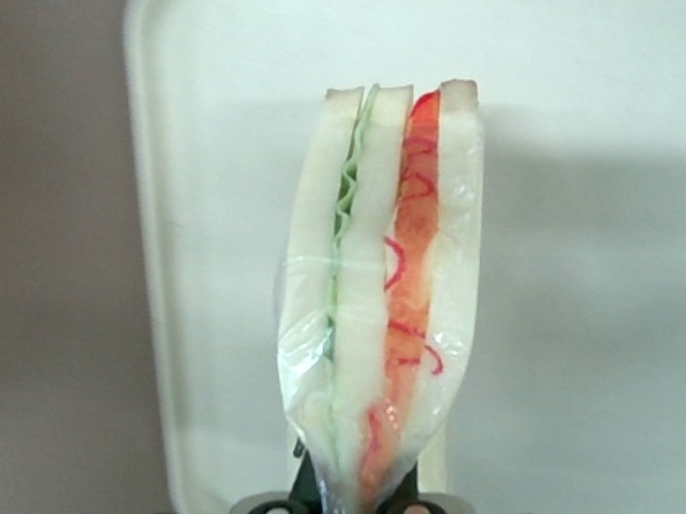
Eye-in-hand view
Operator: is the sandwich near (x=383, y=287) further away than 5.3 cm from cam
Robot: yes
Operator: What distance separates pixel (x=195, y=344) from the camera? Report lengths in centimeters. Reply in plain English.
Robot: That's 28.8 cm.
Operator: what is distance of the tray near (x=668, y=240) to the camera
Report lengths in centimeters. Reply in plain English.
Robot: About 23.7 cm.
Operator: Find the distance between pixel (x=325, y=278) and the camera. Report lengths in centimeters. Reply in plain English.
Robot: It's 13.2 cm away.
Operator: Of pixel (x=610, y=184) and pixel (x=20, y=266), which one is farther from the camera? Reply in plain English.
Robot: The more distant is pixel (x=20, y=266).
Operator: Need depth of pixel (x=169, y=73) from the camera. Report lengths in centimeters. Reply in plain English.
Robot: I'd say 25.1 cm.
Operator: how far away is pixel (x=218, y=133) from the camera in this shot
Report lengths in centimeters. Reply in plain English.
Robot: That's 25.6 cm.
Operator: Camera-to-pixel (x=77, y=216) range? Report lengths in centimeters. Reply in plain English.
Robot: 28.0 cm or so.
